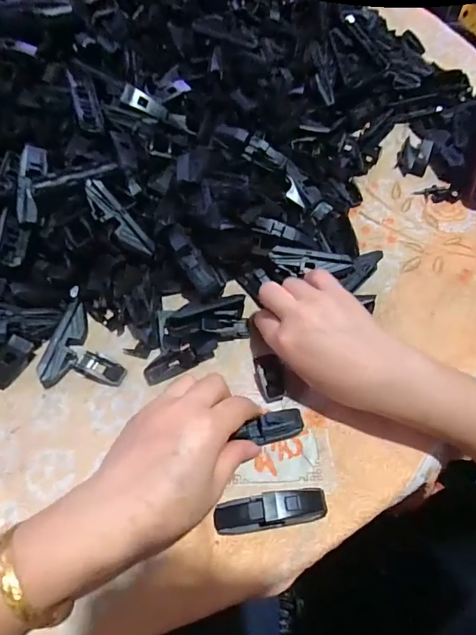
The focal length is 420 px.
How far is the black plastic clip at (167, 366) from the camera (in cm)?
33.6
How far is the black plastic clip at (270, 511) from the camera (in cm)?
27.8
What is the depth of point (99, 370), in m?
0.34
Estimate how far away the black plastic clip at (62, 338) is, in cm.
33.9
